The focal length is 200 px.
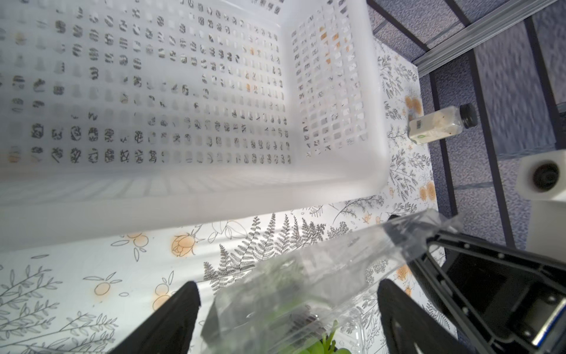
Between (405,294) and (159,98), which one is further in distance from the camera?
(159,98)

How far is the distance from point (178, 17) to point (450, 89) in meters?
0.622

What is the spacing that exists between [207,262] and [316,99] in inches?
7.96

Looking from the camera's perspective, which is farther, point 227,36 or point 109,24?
point 227,36

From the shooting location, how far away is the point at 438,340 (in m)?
0.061

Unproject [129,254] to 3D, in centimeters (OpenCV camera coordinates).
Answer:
(-12.5, 5.9, 15.9)

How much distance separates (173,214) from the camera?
9.1 centimetres

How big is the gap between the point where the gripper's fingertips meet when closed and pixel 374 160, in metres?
0.139

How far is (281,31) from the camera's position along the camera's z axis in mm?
269

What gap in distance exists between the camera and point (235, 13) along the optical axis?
0.238 meters

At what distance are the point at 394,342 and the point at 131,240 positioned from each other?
18.8 cm

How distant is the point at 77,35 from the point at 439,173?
0.680 metres

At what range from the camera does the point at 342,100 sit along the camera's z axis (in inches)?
8.45

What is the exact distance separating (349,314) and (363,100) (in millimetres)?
255

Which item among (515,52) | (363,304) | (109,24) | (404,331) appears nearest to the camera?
(404,331)

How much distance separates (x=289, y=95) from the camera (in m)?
0.263

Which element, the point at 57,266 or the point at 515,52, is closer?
the point at 57,266

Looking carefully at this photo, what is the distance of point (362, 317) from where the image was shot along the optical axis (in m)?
0.282

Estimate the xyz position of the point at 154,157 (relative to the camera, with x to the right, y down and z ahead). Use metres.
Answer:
(-0.115, -0.015, 0.175)

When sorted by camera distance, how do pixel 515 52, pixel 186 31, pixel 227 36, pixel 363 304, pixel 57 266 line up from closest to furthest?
pixel 57 266, pixel 186 31, pixel 227 36, pixel 363 304, pixel 515 52

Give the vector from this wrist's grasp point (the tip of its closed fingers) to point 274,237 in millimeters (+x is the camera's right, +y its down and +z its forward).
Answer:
(-13, 16, 135)

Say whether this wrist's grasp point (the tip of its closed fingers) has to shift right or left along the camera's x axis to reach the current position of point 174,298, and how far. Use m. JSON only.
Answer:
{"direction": "left", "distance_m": 0.048}

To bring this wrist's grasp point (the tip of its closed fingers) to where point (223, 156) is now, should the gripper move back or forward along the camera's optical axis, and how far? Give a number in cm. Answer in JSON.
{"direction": "forward", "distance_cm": 11.3}

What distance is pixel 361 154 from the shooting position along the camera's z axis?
0.645 ft

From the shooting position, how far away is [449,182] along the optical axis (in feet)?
1.643

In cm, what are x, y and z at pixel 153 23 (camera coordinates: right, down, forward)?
(-12.7, -13.6, 19.0)

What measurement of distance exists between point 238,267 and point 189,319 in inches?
4.66
